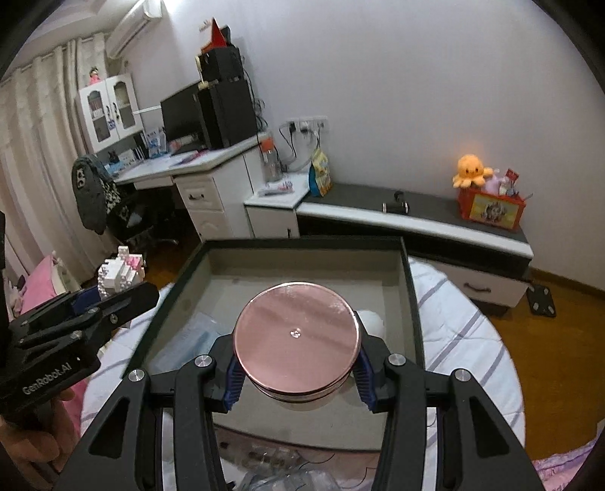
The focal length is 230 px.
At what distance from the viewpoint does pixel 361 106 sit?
3.129 feet

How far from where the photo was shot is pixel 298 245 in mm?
306

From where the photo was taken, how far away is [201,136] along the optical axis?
1.355 m

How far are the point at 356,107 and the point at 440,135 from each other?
44.8 centimetres

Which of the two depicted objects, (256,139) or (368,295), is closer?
(368,295)

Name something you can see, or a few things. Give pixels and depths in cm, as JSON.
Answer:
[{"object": "rose-gold round tin", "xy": [296, 334], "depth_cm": 8.1}, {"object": "striped round table", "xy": [465, 340], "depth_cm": 20.1}]

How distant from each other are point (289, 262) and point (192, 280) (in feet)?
0.455

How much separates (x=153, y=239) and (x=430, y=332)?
2.074 m

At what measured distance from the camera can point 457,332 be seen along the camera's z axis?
0.692 ft

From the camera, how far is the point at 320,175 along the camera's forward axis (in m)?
1.153

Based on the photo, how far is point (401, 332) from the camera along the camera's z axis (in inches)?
9.01

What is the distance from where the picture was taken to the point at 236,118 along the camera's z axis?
104.9 cm

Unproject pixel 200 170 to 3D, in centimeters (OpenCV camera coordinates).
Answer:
(-46.8, -42.3, 99.3)

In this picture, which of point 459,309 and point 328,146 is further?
point 328,146

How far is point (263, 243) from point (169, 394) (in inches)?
10.36

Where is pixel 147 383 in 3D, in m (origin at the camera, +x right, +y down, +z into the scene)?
(-0.051, 0.042, 0.059)

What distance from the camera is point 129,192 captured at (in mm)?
1497
